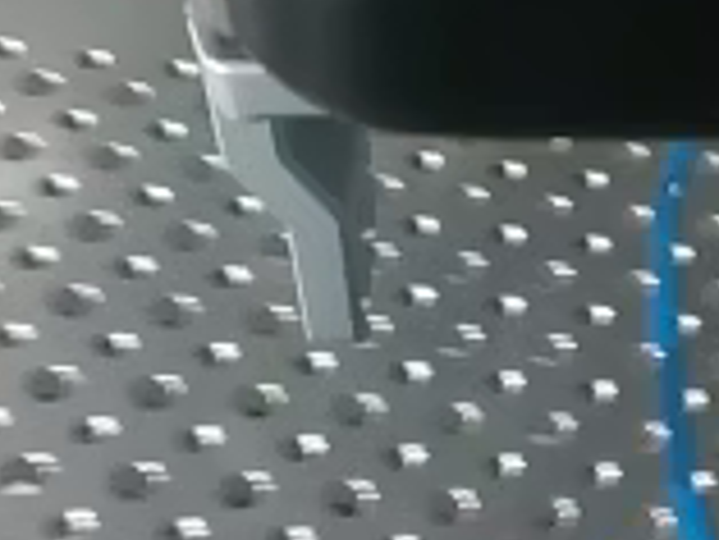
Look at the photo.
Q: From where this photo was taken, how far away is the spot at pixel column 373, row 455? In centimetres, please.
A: 27.7 cm.
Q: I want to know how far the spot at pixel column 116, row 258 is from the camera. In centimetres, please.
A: 30.2 cm.
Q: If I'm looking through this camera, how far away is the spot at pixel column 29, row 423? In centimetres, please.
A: 27.6 cm.
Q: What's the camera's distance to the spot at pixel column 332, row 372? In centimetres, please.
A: 28.9 cm.
